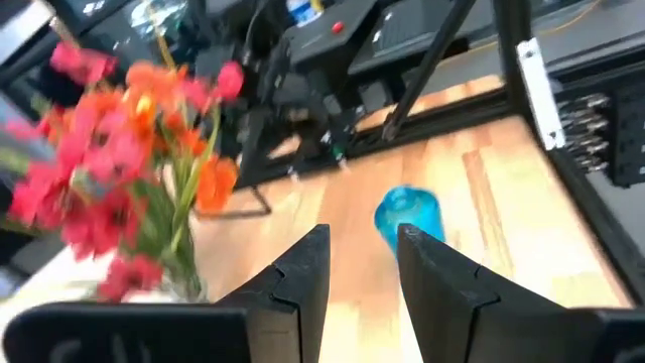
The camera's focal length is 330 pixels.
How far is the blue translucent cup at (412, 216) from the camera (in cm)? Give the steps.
Real span ≈ 6.7 cm
Endpoints: (377, 229), (440, 206)
Apparent span = √((440 − 377)² + (229 − 206)²) = 67 px
Depth = focal length × real span / apparent span = 330 × 6.7 / 67 = 33.0 cm
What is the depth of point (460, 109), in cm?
56.9
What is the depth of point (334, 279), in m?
0.42
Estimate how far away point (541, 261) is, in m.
0.32
